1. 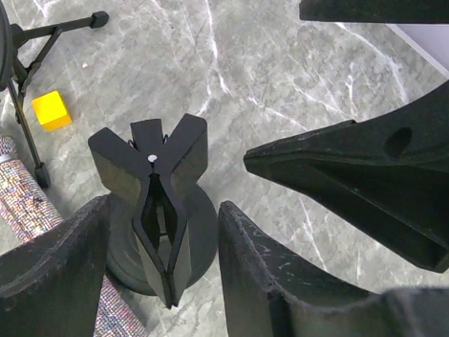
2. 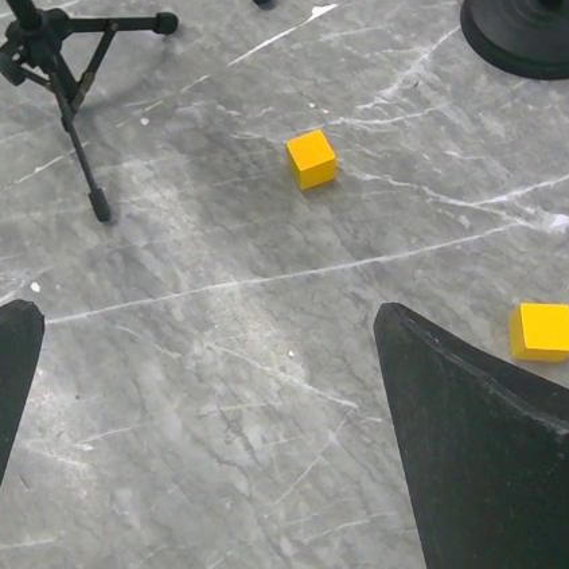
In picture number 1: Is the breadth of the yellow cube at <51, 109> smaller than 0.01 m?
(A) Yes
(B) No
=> (B) No
